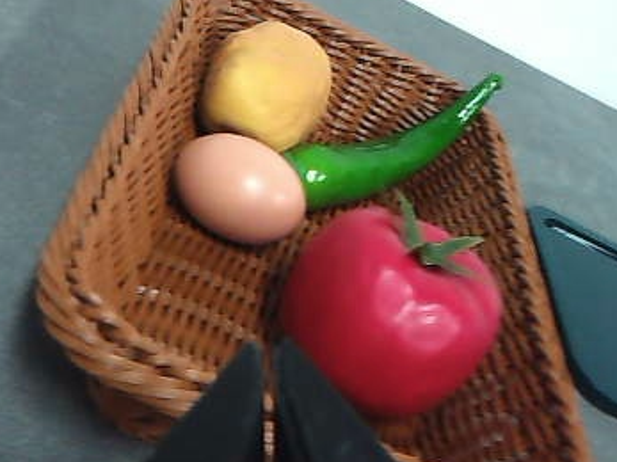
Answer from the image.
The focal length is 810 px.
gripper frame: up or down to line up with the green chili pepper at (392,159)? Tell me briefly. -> You'd move down.
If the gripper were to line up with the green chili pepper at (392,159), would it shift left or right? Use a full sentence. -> Horizontally, the green chili pepper at (392,159) is offset from the gripper to the right.
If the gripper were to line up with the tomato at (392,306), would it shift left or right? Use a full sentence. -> Horizontally, the tomato at (392,306) is offset from the gripper to the right.
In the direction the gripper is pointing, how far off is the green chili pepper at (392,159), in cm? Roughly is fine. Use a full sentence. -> Only counting the approach direction, the green chili pepper at (392,159) is forward of the fingertip plane by 29 cm.
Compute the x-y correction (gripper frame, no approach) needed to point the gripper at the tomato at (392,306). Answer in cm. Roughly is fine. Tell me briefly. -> Move 4 cm right and 7 cm down.
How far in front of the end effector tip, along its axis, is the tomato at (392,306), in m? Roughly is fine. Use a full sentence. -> Counting only the direction the gripper points, the tomato at (392,306) is ahead of the jaw tips by 0.14 m.
